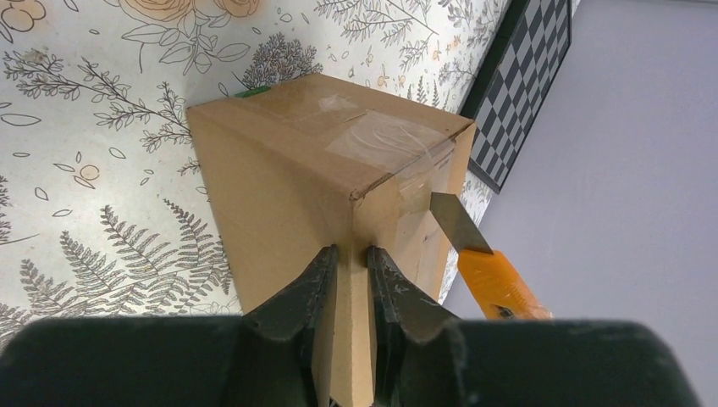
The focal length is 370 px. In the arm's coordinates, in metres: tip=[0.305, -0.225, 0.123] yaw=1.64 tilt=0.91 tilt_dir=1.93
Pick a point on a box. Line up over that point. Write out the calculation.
Box: pixel (328, 156)
Where the gripper would land: (286, 213)
Gap right in the image: about 0.010 m
Gap up in the image: about 0.032 m
Image right, in the arm's axes = (cos(yaw), sin(yaw)) = (cos(1.64), sin(1.64)) = (-0.069, 0.998)
Image up, in the arm's axes = (-sin(yaw), cos(yaw)) = (-0.998, -0.069)
Move = gap right * image right + gap up * image up = 0.010 * (-0.069, 0.998) + 0.032 * (-0.998, -0.069) = (-0.033, 0.008) m
New position = tip + move = (0.305, -0.225) + (-0.033, 0.008) = (0.272, -0.217) m
Distance to move = sqrt((-0.033)^2 + 0.008^2) = 0.034 m
Lined up before the move (within 0.02 m)? 0.034 >= 0.02, so no
